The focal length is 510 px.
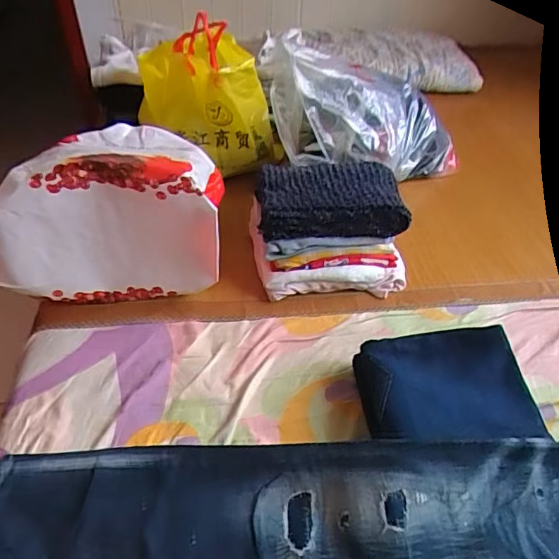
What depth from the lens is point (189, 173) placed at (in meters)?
0.887

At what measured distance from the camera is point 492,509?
68.7cm

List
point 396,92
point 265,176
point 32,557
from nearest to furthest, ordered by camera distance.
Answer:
point 32,557
point 265,176
point 396,92

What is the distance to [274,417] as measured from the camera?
815mm

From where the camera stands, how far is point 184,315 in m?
0.960

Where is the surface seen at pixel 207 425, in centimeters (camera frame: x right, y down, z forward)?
(-11.2, 22.6, 79.5)

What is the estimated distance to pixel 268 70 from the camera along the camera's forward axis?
1442mm

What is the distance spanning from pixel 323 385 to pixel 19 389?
0.498 m

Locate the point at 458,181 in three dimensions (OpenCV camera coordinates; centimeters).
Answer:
(46.3, -25.5, 132.6)

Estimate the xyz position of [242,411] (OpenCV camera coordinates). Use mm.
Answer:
(-59, 211, 820)

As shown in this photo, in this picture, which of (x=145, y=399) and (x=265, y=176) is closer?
(x=145, y=399)

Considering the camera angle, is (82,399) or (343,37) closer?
(82,399)

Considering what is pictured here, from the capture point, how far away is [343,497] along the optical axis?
2.251 ft

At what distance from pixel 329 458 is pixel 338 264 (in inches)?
16.14

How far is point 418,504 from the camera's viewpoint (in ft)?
2.210

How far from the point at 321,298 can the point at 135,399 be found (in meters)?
0.399

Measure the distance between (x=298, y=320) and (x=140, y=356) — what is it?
29.5 cm

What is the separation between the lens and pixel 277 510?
69.7 cm

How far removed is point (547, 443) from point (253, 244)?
0.666 meters

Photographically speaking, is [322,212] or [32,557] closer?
[32,557]

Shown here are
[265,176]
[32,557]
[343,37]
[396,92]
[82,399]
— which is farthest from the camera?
[343,37]

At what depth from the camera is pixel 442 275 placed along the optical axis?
1118 millimetres

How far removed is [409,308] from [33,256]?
2.273 feet
